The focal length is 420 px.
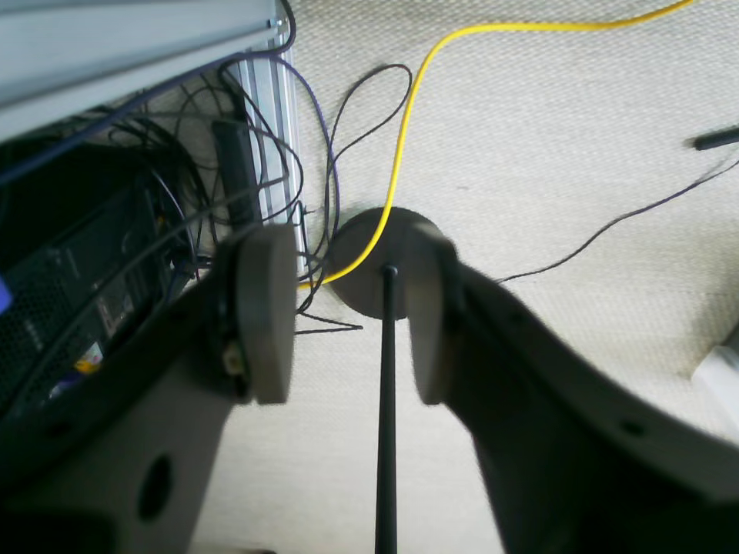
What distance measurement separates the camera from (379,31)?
559 mm

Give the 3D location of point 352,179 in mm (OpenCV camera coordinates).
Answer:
(-29, -156, 677)

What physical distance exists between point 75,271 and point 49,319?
62 millimetres

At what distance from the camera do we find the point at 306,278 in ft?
2.538

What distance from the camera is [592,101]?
0.600 m

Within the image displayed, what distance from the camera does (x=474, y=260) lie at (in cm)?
75.5

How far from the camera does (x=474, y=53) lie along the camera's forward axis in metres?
0.571

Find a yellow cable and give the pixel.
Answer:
[399,151]

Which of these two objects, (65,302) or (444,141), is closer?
(65,302)

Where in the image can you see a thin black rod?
[384, 431]

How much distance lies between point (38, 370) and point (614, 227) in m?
0.816

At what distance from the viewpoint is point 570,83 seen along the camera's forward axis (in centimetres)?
58.8

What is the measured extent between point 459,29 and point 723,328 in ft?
2.413

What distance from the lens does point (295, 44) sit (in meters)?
0.570

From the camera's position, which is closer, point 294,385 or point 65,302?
point 65,302

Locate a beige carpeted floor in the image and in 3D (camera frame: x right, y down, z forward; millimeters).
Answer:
(548, 155), at (266, -183, 644)

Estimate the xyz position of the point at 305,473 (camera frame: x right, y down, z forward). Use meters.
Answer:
(-0.183, 0.560, 1.192)

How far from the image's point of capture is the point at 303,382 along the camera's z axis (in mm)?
968

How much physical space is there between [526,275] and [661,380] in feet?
1.357

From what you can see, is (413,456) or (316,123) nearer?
(316,123)
